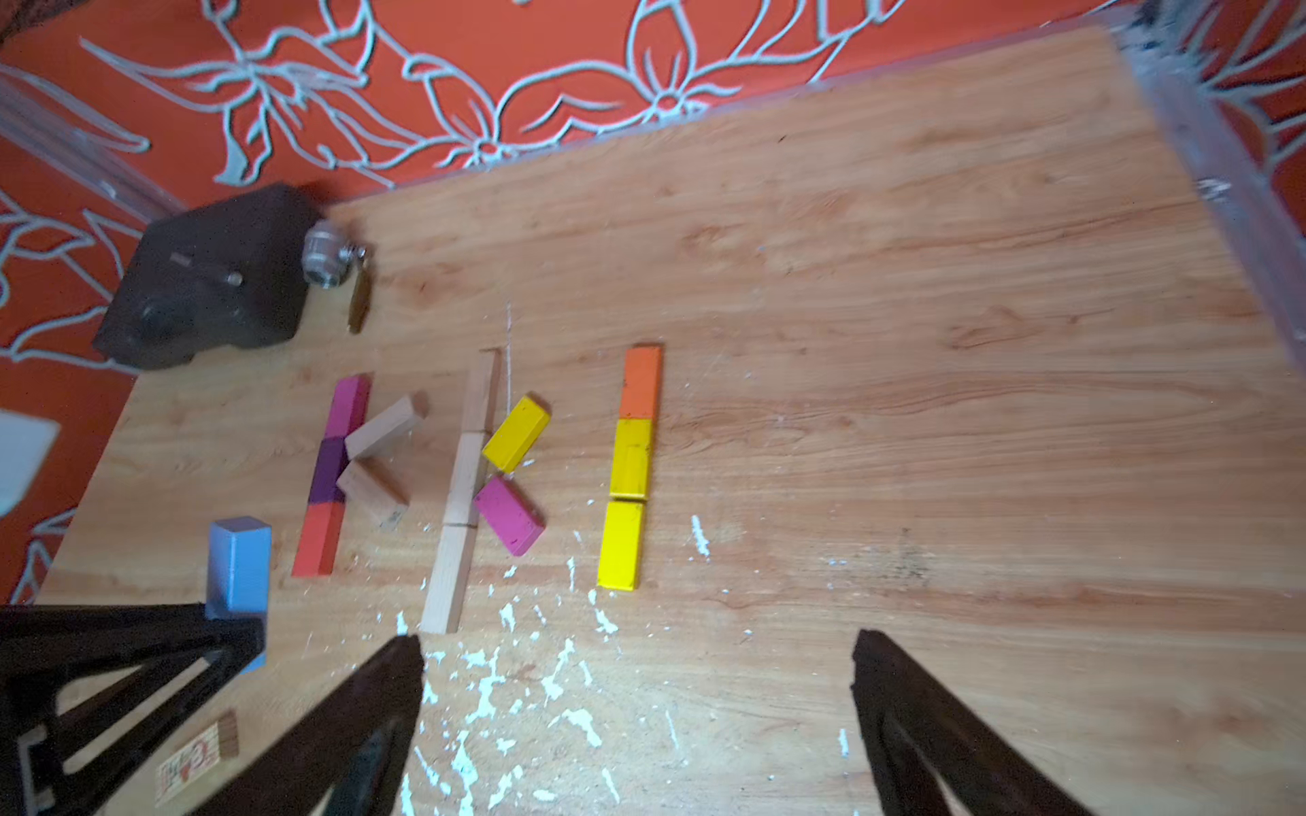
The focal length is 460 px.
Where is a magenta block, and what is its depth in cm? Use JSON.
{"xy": [514, 522], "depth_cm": 37.0}
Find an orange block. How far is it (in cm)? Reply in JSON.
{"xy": [646, 355], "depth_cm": 39.5}
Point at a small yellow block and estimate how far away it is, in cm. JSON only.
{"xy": [519, 432], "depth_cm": 40.1}
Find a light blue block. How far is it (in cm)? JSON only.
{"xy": [238, 536], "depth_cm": 23.1}
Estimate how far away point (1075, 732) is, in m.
0.25
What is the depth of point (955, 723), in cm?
6.8
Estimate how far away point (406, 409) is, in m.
0.44
